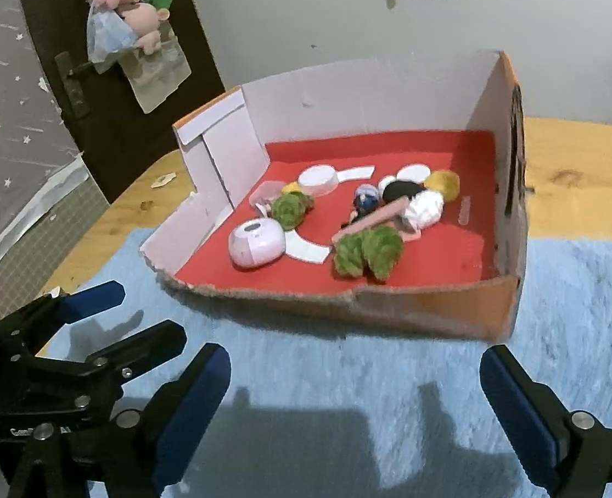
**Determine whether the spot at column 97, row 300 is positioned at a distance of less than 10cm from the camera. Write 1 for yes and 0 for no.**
0

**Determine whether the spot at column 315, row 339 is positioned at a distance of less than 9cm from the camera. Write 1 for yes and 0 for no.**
0

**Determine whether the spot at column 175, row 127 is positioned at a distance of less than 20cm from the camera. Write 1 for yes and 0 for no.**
0

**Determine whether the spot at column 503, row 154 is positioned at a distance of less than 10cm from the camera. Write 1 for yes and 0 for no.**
0

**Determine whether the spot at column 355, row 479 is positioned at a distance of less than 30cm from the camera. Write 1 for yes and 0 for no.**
1

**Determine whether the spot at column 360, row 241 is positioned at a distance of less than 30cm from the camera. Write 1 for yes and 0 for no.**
1

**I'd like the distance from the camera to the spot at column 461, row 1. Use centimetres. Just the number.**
85.0

